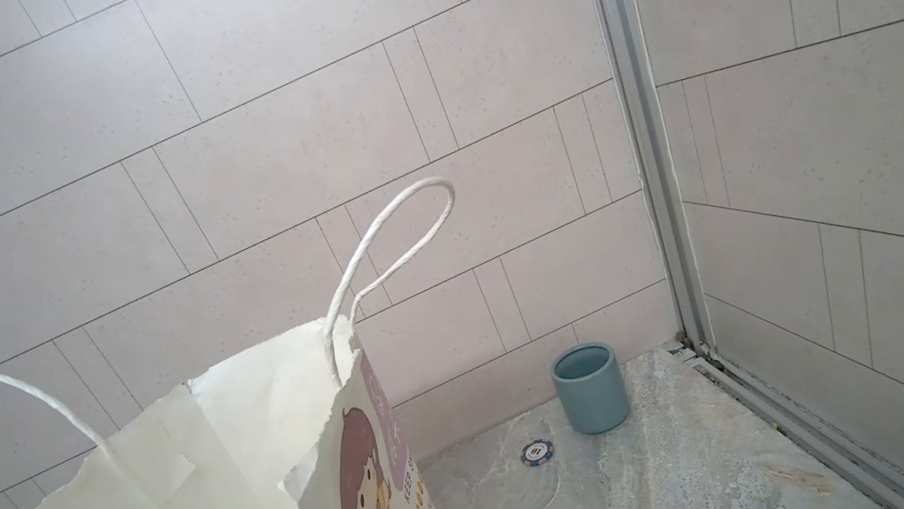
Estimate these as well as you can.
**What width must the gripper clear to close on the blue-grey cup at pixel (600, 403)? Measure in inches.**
2.8 in

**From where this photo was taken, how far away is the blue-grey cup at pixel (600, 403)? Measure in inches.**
20.6 in

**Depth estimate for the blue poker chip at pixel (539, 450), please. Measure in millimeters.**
554 mm

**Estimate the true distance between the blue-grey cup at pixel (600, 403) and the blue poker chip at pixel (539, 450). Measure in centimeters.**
9.1 cm

